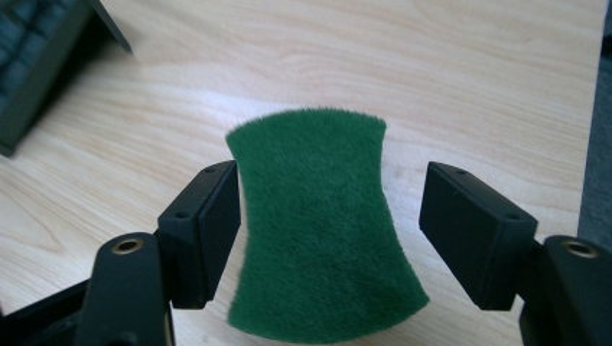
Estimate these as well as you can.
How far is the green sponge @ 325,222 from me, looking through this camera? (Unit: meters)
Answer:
0.134
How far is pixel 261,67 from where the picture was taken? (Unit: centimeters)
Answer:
19.5
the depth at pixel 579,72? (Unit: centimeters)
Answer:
19.2
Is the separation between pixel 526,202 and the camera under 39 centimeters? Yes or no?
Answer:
Yes
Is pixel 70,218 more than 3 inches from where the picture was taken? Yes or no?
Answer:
Yes
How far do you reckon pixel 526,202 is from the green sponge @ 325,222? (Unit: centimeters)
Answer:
10.9
